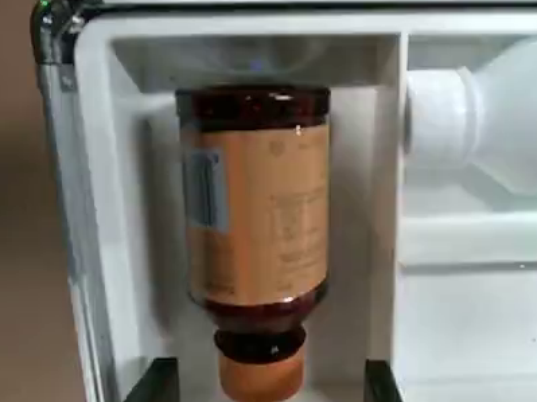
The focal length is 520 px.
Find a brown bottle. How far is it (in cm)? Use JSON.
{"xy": [255, 139], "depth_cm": 13.4}
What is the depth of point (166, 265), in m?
0.182
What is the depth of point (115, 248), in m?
0.146
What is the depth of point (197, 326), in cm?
19.0
